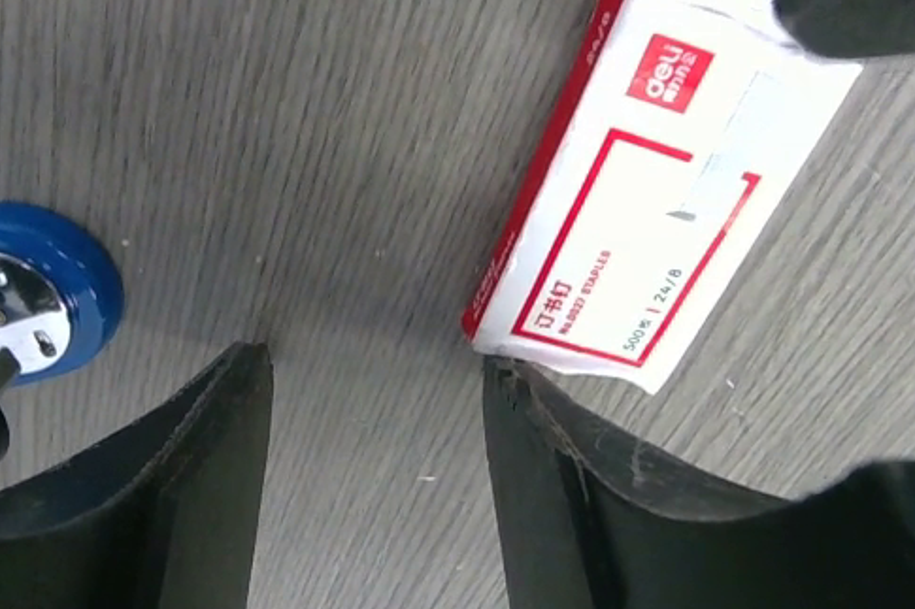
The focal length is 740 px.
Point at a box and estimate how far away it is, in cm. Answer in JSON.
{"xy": [693, 108], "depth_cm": 11.4}
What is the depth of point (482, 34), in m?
0.120
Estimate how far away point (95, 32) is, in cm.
12.3
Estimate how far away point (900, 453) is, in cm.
16.4
